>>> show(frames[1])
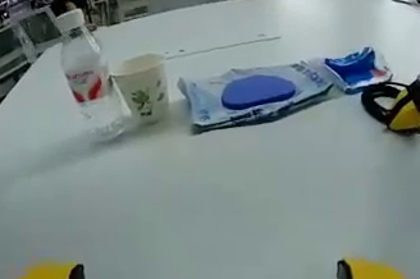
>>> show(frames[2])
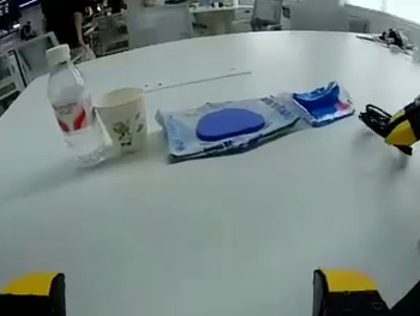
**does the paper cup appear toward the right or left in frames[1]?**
Left.

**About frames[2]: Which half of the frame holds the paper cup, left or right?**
Left.

